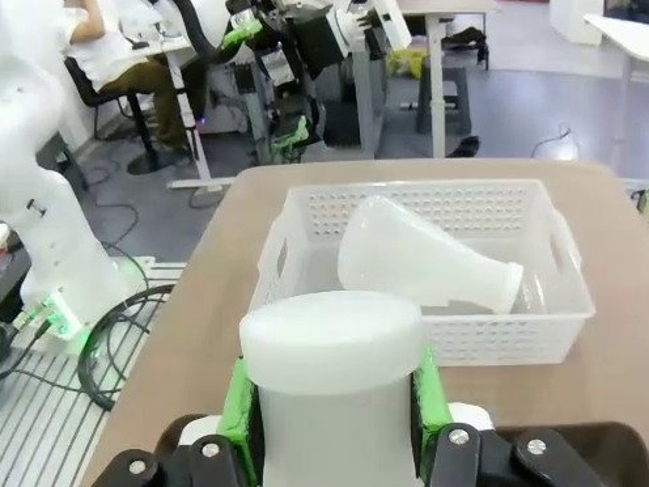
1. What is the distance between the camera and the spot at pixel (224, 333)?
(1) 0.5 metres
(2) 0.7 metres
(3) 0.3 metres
1
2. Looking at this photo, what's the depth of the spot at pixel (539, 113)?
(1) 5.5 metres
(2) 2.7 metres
2
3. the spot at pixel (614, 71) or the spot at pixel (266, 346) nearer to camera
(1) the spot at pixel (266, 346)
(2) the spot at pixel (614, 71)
1
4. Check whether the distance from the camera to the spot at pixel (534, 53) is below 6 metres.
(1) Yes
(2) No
1
